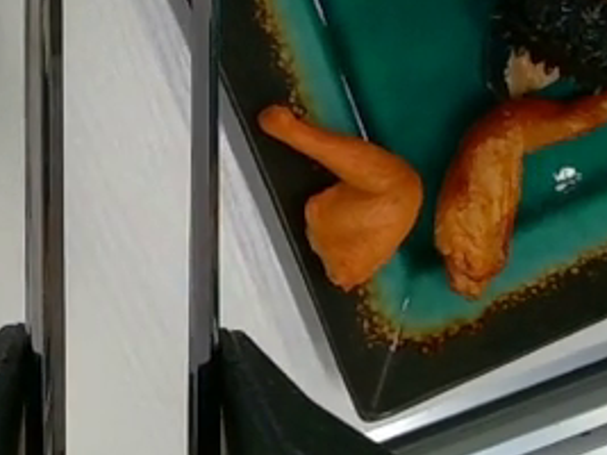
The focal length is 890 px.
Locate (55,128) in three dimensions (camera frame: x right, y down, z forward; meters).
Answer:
(-0.090, -0.036, 0.313)

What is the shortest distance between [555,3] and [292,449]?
9.67 inches

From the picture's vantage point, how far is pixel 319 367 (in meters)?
0.365

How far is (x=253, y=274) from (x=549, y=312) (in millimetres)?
113

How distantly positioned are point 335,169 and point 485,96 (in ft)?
0.220

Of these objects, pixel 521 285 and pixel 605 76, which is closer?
pixel 605 76

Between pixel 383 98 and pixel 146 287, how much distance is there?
0.370ft

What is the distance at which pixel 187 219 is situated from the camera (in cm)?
33.5

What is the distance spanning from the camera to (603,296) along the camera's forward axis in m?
0.363

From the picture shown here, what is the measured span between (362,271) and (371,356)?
0.043 metres

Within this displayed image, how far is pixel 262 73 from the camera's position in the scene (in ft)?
1.008

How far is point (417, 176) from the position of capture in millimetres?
325

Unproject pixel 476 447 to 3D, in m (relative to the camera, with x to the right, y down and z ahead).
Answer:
(0.072, 0.094, 0.395)

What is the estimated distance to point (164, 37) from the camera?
31.7 centimetres

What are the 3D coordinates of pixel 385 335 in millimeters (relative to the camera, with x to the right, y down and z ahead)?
(30, 41, 348)

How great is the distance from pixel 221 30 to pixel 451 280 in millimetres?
124

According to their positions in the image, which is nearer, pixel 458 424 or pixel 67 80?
pixel 67 80

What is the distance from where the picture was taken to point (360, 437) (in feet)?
0.330

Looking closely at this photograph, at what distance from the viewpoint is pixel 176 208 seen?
1.096ft

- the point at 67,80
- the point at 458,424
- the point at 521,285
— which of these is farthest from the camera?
the point at 458,424

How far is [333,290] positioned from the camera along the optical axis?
0.332 m

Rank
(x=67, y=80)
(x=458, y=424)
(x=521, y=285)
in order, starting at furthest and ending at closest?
(x=458, y=424) → (x=521, y=285) → (x=67, y=80)
